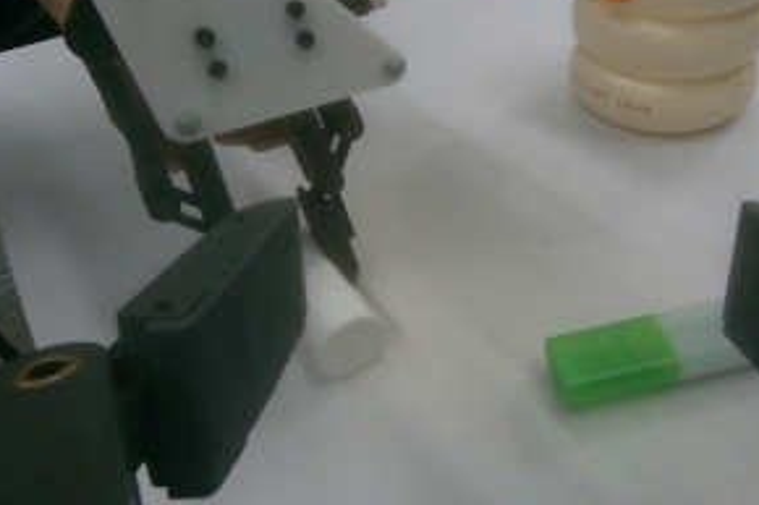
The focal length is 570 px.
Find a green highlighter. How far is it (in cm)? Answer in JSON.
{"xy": [642, 354], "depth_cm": 18.8}
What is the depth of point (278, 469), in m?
0.184
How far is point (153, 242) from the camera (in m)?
0.270
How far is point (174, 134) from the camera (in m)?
0.164
